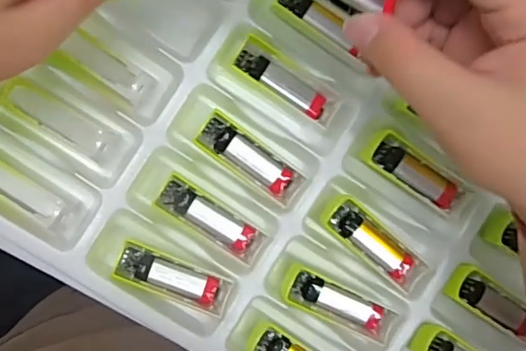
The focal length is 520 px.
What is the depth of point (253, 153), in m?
0.34
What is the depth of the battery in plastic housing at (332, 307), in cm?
36.2
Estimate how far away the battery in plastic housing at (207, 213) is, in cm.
35.1
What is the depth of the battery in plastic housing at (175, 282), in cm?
35.0
